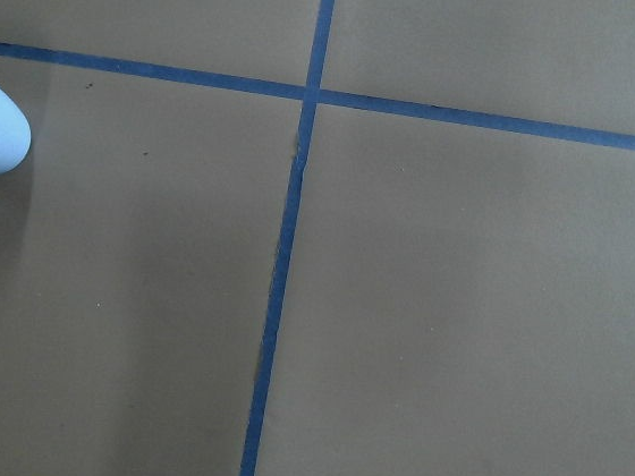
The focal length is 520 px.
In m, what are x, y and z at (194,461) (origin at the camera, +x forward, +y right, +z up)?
(0.365, -0.085, -0.155)

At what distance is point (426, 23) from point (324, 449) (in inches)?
12.21

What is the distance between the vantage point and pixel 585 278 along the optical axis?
363 millimetres

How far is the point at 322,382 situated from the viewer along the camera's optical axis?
36.5 cm

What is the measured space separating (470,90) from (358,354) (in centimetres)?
20.3

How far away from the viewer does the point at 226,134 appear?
377 mm

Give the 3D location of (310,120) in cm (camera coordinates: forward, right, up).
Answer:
(37.5, -0.5, 8.4)

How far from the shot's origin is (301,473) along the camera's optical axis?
14.27 inches

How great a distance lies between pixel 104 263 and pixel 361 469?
0.23 meters

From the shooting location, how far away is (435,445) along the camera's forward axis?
0.36 meters

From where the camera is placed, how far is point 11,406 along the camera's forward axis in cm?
37.2

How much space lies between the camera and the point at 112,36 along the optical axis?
38.3cm

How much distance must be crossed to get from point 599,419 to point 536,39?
271 millimetres

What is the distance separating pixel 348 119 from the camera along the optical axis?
0.37m

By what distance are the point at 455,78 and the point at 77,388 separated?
1.134ft

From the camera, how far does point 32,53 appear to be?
384 mm

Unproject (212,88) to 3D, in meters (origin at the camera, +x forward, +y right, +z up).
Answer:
(0.379, -0.076, 0.108)
